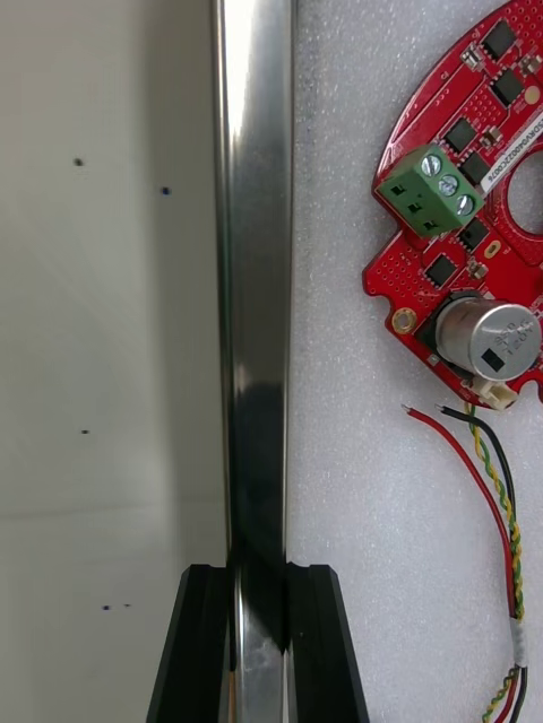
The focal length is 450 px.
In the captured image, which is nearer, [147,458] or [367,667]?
[147,458]

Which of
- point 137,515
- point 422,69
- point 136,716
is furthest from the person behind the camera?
point 136,716

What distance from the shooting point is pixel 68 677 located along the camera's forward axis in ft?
0.488

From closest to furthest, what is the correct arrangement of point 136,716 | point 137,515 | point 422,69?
point 422,69, point 137,515, point 136,716

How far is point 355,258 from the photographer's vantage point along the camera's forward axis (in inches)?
4.75

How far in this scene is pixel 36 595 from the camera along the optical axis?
0.448 feet

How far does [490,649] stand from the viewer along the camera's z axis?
7.16 inches

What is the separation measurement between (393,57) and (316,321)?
0.068 meters

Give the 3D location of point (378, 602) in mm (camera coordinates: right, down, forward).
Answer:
(42, 88, 161)

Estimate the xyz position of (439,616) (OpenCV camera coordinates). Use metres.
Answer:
(0.068, 0.098, 0.170)

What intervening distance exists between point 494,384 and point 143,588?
0.128 m

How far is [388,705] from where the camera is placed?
18.0 centimetres

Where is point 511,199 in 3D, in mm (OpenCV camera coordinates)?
(70, -46, 124)

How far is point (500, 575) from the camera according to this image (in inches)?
6.65

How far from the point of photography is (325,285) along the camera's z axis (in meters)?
0.122

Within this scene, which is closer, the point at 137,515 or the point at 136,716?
the point at 137,515

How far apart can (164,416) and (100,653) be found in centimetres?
8.9

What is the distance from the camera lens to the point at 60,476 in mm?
127

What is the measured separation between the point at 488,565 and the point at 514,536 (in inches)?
0.59

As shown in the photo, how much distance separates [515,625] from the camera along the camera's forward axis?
179mm

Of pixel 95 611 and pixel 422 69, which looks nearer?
pixel 422 69

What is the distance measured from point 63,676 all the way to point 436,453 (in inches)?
5.70

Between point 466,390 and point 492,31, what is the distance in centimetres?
9.6
